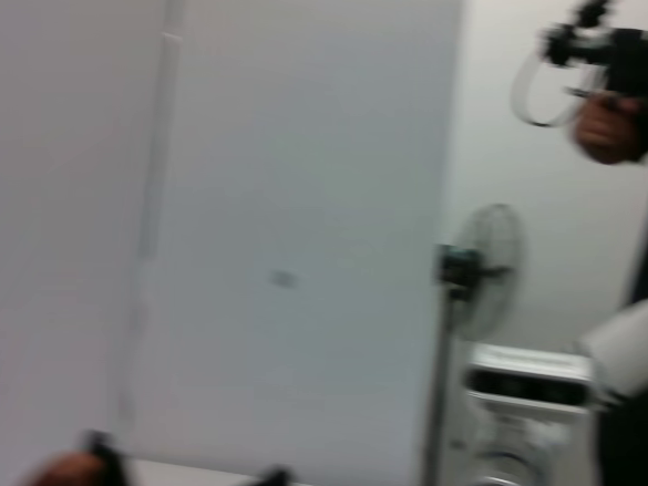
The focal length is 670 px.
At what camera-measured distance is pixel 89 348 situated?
32.22 inches

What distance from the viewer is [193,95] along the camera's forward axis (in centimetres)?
89.5

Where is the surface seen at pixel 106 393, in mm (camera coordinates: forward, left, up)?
(870, 280, -195)

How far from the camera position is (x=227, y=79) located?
0.889m

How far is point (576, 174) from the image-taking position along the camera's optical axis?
7.730 feet

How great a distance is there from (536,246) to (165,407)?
69.58 inches

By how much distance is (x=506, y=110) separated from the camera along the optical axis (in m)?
2.378

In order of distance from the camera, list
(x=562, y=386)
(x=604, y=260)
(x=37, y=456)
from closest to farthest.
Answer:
(x=562, y=386) < (x=37, y=456) < (x=604, y=260)

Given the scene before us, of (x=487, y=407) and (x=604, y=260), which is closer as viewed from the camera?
(x=487, y=407)

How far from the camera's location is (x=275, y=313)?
2.903 feet

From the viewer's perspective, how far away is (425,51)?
852 millimetres

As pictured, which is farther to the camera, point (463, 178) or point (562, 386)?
point (463, 178)

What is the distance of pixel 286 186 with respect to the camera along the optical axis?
2.892 feet

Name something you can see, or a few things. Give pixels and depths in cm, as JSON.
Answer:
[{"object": "standing fan", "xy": [474, 261], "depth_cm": 239.8}]

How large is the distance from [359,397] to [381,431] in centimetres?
5.0

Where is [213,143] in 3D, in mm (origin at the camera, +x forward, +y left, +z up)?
(894, 146, 132)

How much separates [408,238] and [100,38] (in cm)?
43.2

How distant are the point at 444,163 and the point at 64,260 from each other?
46.6 centimetres
